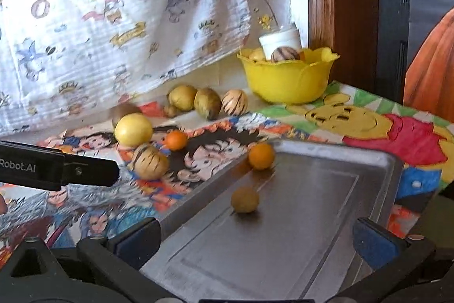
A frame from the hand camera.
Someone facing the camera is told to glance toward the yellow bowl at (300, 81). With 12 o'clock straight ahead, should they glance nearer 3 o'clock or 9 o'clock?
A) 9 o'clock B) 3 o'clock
A

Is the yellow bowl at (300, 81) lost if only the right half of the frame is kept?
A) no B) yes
A

